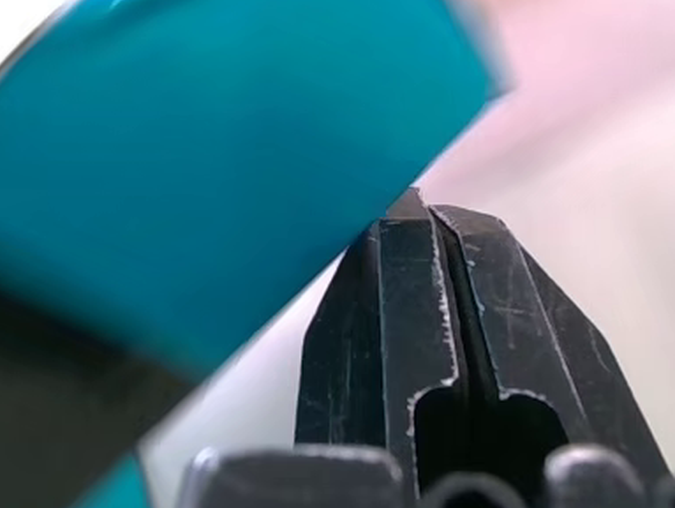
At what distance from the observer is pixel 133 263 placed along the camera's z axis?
2.95 inches

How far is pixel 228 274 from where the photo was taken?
8.1 cm

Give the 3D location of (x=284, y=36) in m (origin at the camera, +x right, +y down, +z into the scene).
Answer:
(-0.006, -0.023, 0.073)

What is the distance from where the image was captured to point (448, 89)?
75 millimetres

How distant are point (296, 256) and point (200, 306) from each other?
0.012 m

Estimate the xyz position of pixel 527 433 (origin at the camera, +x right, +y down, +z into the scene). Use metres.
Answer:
(0.017, 0.016, 0.062)

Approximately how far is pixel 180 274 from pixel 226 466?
31 mm

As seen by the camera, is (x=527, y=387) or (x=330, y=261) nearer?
(x=527, y=387)

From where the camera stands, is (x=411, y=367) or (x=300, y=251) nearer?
(x=411, y=367)

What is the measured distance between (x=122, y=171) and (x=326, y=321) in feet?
0.088

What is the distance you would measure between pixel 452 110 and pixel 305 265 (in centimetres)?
2.5

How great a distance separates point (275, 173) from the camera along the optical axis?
79 mm

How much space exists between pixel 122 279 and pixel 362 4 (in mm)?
38

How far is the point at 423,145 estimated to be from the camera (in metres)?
0.076

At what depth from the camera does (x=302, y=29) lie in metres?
0.072

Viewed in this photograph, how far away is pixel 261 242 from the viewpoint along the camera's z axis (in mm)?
81

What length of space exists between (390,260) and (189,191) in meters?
0.023

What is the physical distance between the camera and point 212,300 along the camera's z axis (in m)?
0.082

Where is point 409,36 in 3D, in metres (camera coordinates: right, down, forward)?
(0.008, -0.023, 0.072)

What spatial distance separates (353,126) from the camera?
7.5 cm

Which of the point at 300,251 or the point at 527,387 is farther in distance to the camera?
the point at 300,251
